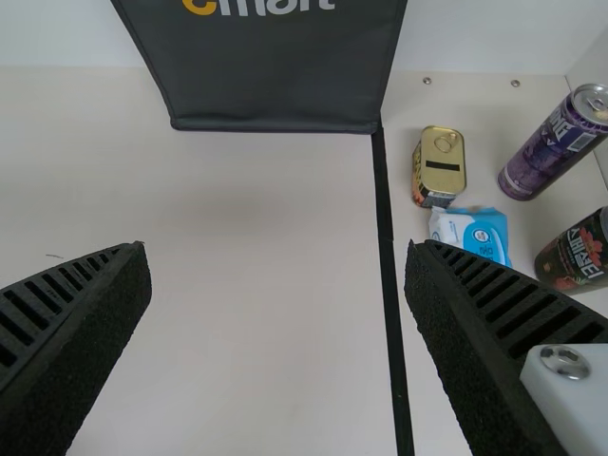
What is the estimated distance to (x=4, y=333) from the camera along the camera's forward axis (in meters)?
0.072

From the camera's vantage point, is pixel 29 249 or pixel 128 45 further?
pixel 128 45

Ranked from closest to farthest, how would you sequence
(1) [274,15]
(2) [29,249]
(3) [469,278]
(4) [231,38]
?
(3) [469,278]
(1) [274,15]
(4) [231,38]
(2) [29,249]

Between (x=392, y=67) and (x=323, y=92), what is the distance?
0.187 m

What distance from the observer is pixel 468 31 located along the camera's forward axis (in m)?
0.547

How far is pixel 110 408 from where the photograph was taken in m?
0.387

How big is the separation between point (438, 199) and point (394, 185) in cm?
6.7

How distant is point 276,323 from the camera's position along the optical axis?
428 mm

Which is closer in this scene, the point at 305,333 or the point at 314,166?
the point at 305,333

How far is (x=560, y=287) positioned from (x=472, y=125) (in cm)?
26.3

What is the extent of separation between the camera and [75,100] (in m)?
0.562

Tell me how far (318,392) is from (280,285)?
126 millimetres

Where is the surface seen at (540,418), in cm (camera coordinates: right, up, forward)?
(3.6, -3.0, 5.7)

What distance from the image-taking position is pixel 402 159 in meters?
0.530

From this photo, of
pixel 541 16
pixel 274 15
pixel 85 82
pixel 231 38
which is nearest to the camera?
pixel 274 15

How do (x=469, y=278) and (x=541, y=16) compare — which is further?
(x=541, y=16)

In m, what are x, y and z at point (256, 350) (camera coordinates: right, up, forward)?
(-0.054, -0.137, 0.415)

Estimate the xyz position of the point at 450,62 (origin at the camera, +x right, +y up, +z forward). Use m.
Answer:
(0.234, 0.265, 0.594)

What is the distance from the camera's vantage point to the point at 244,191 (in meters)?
0.501

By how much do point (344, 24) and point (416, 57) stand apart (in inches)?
9.36

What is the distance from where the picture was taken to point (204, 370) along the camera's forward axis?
15.95 inches

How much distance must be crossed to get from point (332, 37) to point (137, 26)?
21.4 centimetres

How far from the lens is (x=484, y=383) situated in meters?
0.067
